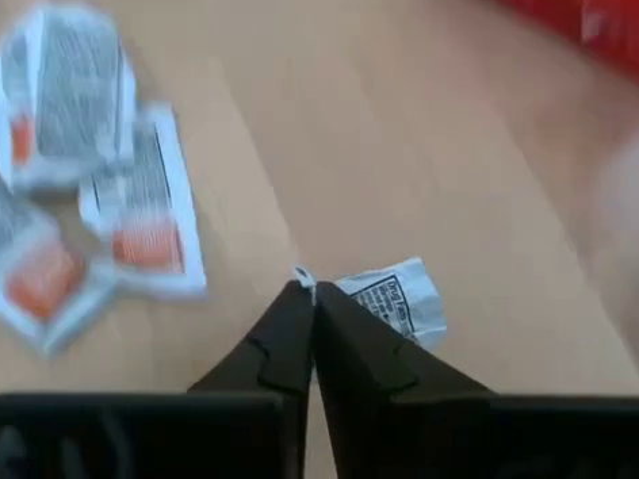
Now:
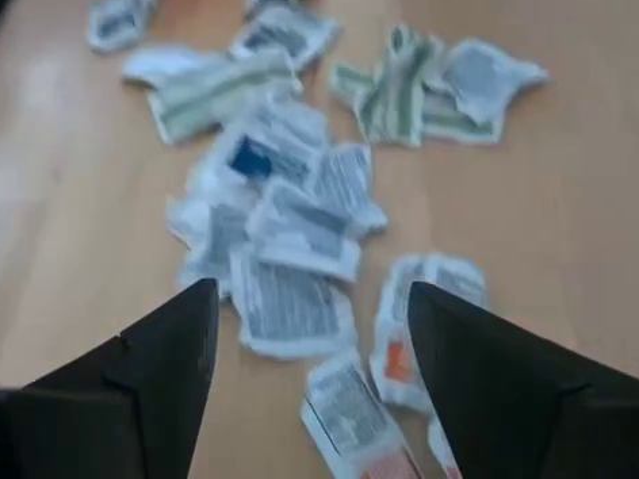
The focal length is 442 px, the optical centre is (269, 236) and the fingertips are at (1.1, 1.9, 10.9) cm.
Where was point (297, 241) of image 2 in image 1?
out of view
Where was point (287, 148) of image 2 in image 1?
out of view
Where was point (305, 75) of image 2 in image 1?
out of view
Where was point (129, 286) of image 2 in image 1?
out of view
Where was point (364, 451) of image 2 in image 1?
[5, 254]
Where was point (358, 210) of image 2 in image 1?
out of view
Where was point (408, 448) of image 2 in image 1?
[62, 234]
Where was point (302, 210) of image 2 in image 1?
out of view
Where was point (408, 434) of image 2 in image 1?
[59, 218]
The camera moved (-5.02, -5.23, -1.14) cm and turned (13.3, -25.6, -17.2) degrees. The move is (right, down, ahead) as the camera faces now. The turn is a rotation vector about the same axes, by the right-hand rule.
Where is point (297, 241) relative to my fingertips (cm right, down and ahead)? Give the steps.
In image 1: out of view, so can't triangulate
Estimated depth ~ 18.3 cm
Right of the camera = (x - centre x) * depth / focal length = (297 - 269) * 18.3 / 442 = 1.2 cm
Down from the camera = (y - centre y) * depth / focal length = (241 - 236) * 18.3 / 442 = 0.2 cm
From the fingertips = (right, down, depth) - fingertips = (1.2, 0.2, 18.3) - (1.1, 1.9, 10.9) = (0.1, -1.7, 7.4) cm
Is that point where the fingertips would close? no
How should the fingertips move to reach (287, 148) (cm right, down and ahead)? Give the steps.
In image 1: out of view, so can't triangulate
Estimated depth ~ 21.5 cm
Right of the camera = (x - centre x) * depth / focal length = (287 - 269) * 21.5 / 442 = 0.9 cm
Down from the camera = (y - centre y) * depth / focal length = (148 - 236) * 21.5 / 442 = -4.3 cm
From the fingertips = (right, down, depth) - fingertips = (0.9, -4.3, 21.5) - (1.1, 1.9, 10.9) = (-0.2, -6.2, 10.6) cm
Is that point where the fingertips would close? no
